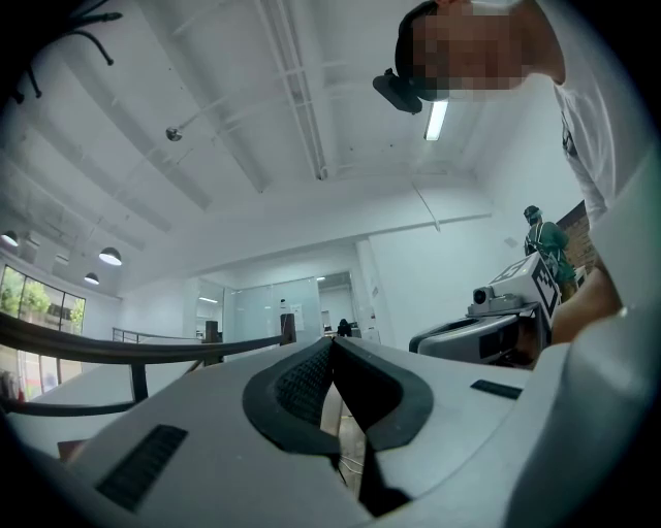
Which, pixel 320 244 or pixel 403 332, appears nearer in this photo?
pixel 403 332

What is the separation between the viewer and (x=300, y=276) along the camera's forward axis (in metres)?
4.698

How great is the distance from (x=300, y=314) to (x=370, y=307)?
202.5 cm

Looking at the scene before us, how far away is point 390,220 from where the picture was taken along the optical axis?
252.9 cm

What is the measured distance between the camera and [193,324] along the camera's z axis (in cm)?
298.5

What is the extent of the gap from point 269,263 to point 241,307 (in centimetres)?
172.1

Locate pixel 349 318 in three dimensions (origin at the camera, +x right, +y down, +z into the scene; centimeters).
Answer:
(87.4, 284.8, 771.3)

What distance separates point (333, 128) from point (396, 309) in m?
3.099

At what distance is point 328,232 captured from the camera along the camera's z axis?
2585 mm

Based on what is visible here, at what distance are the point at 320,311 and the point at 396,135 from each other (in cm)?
461.2

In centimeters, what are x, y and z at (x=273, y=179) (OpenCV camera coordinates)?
(-129.5, -181.5, 305.7)

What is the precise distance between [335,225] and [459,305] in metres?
2.432

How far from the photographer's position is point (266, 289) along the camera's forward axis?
4639mm

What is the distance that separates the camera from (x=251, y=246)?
269.7 centimetres

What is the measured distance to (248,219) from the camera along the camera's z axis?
9.654 feet

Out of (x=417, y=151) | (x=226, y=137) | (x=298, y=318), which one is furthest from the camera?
(x=298, y=318)

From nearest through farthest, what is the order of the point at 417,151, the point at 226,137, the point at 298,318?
the point at 226,137, the point at 417,151, the point at 298,318

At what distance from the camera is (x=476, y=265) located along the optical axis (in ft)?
7.106

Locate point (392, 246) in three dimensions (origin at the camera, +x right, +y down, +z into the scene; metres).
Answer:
(0.984, -0.258, 2.441)

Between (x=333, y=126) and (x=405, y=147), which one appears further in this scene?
(x=405, y=147)

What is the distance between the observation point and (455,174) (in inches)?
109.22

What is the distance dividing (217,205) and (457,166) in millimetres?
5941

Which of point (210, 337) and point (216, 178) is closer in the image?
point (210, 337)
